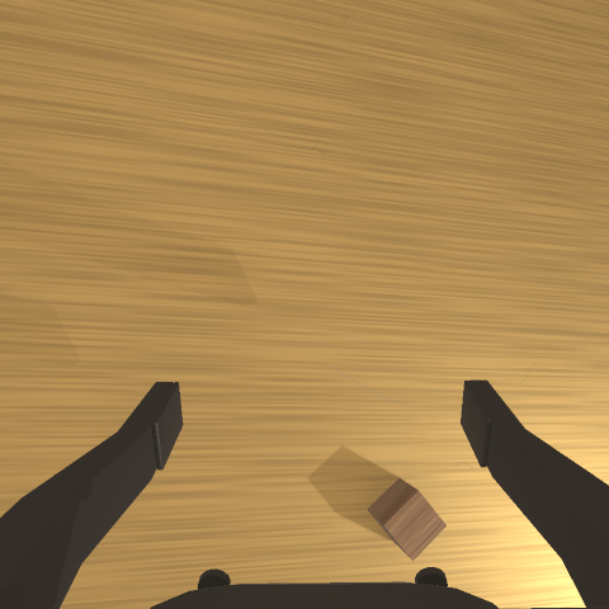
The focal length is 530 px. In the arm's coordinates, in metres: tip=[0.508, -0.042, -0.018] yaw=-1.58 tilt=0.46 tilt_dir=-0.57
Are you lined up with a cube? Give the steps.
Cube: pixel (406, 518)
Where the gripper would land: (296, 390)
Error right in the picture ~ 0.037 m
Error up in the picture ~ -0.046 m
Picture right, in the arm's axes = (cos(yaw), sin(yaw)) = (cos(-1.58), sin(-1.58)) = (-0.009, -1.000)
Picture up, in the arm's axes = (-sin(yaw), cos(yaw)) = (1.000, -0.009)
Move = error right * picture right + error up * picture up = 0.037 * (-0.009, -1.000) + (-0.046) * (1.000, -0.009) = (-0.046, -0.037) m
New position = tip + move = (0.508, -0.042) + (-0.046, -0.037) = (0.462, -0.079) m
Length of the move = sqrt((-0.046)**2 + (-0.037)**2) = 0.059 m
Lined up (within 0.02 m)? 0.059 >= 0.02, so no
